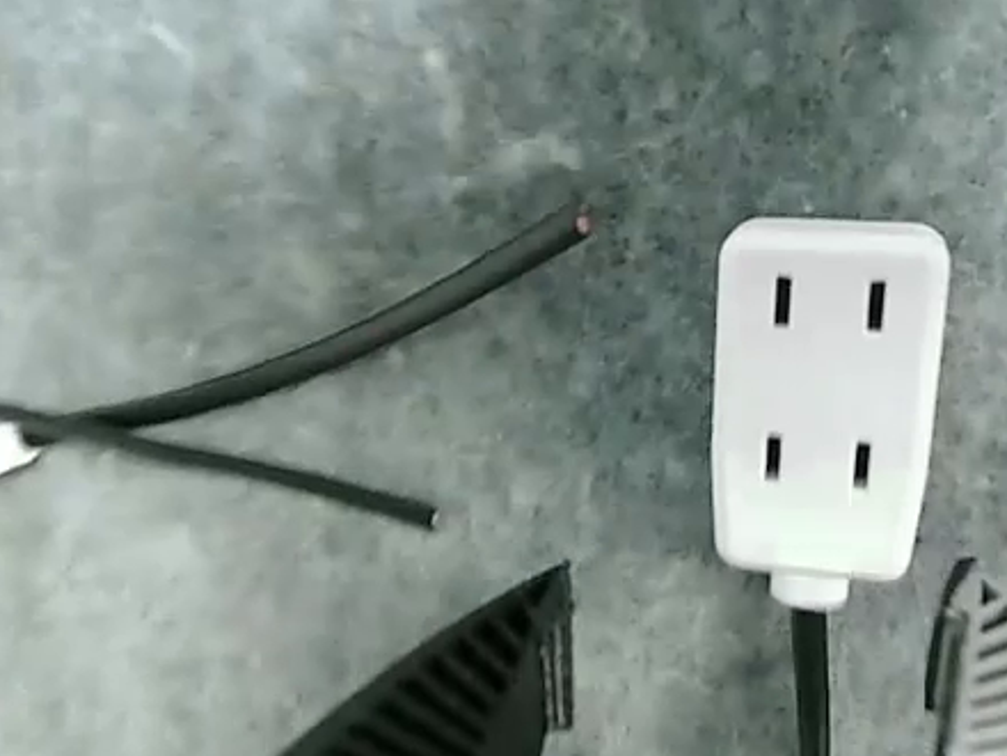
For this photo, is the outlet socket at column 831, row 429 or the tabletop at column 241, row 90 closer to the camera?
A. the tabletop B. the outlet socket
B
